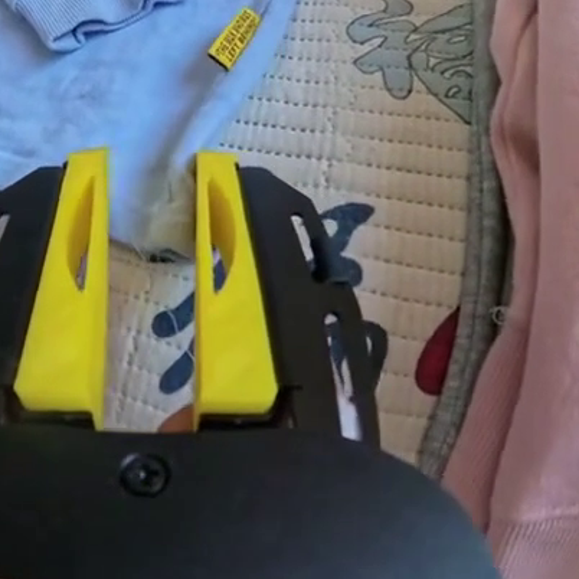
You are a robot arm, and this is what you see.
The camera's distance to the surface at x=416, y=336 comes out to 20 centimeters.
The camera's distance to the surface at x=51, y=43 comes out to 21 centimeters.
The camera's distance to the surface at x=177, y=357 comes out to 20 centimeters.
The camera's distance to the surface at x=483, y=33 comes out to 21 centimeters.
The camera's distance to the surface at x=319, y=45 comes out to 23 centimeters.
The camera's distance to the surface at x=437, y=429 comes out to 19 centimeters.
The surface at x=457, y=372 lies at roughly 20 centimeters from the camera.
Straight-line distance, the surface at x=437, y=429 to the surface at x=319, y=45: 23 centimeters.
